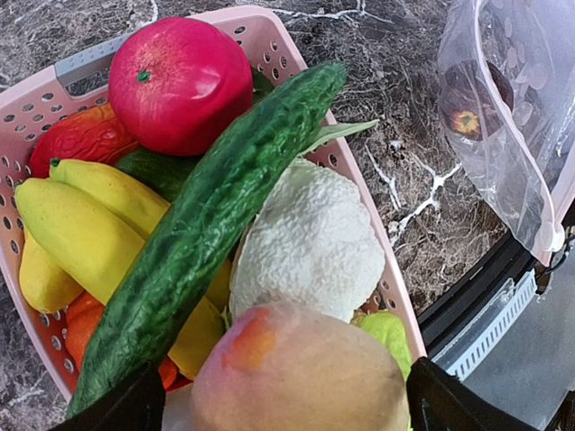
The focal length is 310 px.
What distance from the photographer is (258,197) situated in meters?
0.115

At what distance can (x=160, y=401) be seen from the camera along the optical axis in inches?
3.11

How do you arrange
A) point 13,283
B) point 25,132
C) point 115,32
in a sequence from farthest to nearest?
point 115,32
point 25,132
point 13,283

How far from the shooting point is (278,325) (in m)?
0.085

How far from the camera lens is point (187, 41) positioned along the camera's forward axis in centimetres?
12.0

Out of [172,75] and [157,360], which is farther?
[172,75]

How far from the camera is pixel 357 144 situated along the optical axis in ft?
0.926

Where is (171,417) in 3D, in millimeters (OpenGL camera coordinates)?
(-37, -65, -80)

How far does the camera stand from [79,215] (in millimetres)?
106

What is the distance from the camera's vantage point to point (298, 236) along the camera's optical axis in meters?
0.127

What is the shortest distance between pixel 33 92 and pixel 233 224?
149 millimetres

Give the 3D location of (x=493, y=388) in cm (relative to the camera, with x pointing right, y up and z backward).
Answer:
(29.2, -24.2, -32.3)

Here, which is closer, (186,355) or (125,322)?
(125,322)

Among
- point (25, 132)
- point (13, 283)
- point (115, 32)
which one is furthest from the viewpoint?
point (115, 32)

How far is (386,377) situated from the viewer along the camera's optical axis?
0.264 feet

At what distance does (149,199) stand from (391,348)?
5.76 inches

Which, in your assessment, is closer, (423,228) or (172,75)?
(172,75)

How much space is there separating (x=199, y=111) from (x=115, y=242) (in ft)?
0.220

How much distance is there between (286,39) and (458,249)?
0.281m

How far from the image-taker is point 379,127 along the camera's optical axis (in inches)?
11.57

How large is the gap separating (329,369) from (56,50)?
1.044 ft

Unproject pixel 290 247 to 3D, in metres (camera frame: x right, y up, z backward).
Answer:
(0.001, -0.013, -0.126)

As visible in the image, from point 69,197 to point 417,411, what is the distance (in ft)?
0.494
